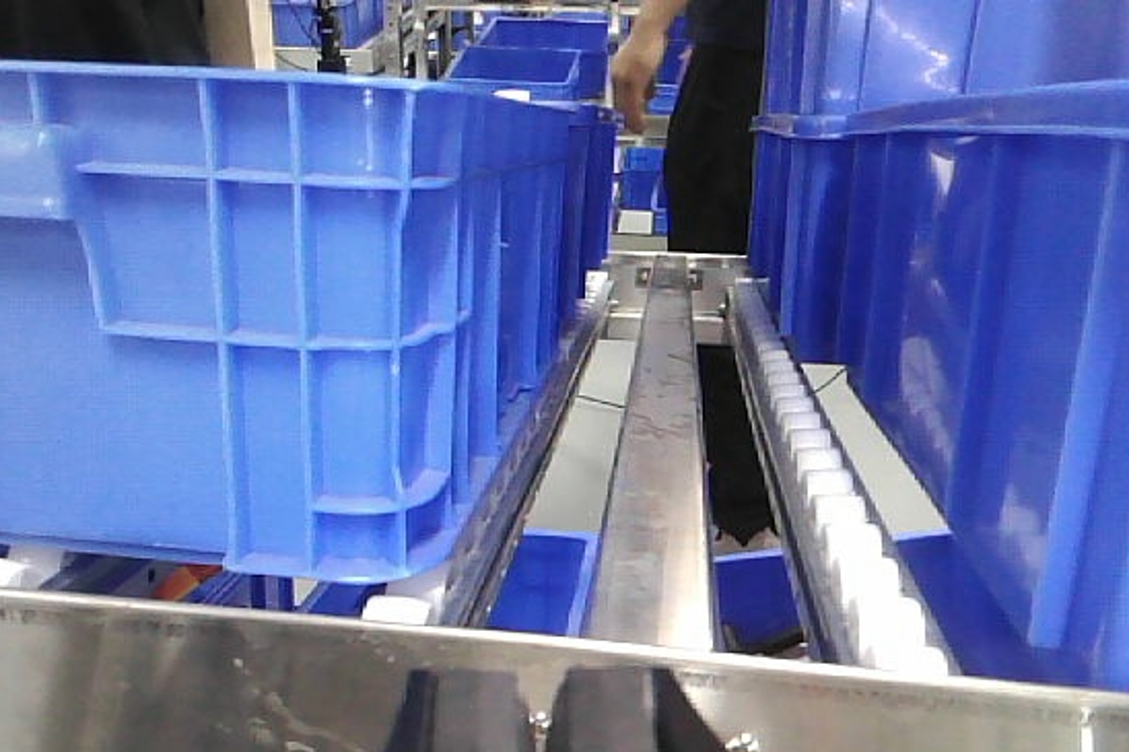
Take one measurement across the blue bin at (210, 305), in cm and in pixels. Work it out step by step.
True size ~ 16.4 cm
Edge pixels: (195, 561), (224, 73)
Size in the image = sqrt((224 - 195)**2 + (561 - 73)**2) = 489 px
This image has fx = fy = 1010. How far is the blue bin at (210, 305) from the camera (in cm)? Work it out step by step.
Depth = focal length * true size / size in the image = 1010 * 16.4 / 489 = 33.9 cm
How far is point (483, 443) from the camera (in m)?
0.44
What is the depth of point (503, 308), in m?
0.48
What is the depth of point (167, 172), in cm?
29.4
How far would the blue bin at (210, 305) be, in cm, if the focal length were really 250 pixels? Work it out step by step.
Depth = focal length * true size / size in the image = 250 * 16.4 / 489 = 8.4 cm
